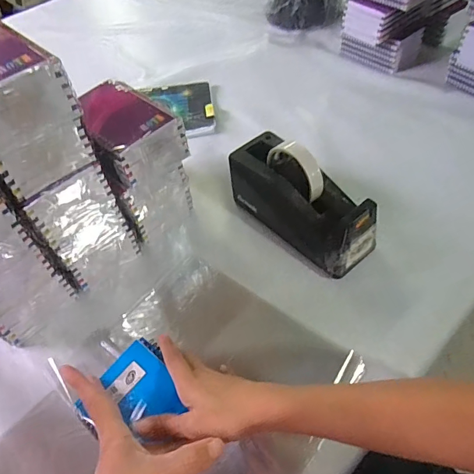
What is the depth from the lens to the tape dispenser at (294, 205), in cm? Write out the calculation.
Opposite edges: (236, 149), (370, 253)
Physical span across the view ≈ 22.2 cm
Span in pixels = √((370 − 236)² + (253 − 149)²) = 170 px
Focal length ≈ 410 px
Distance from the camera = focal length × physical span ÷ span in pixels = 410 × 22.2 ÷ 170 = 53.5 cm
